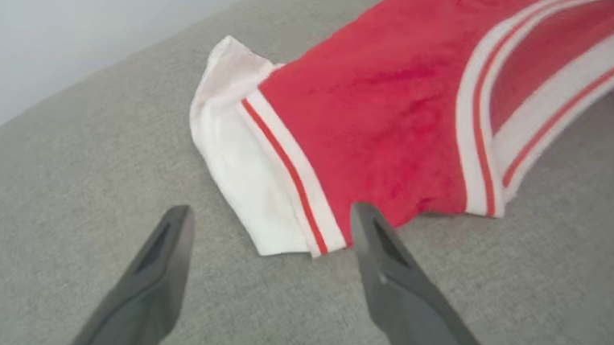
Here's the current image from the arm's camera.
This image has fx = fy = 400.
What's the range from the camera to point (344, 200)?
about 19.2 cm

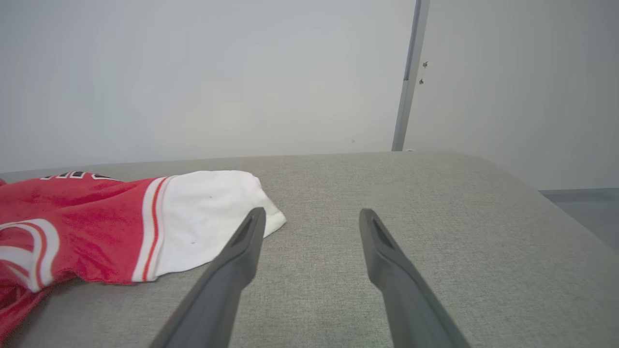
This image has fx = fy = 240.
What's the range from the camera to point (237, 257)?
about 8.0 cm

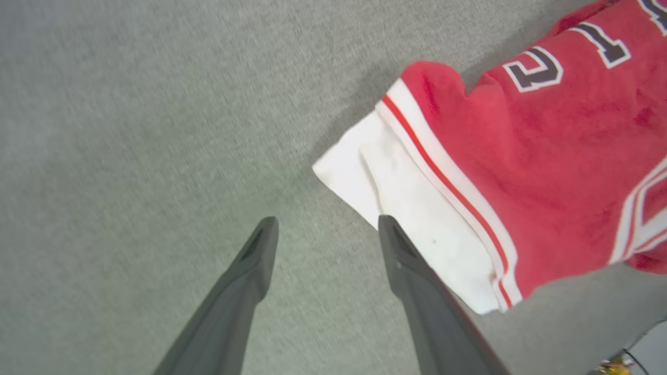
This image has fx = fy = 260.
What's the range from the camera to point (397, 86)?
about 15.3 cm

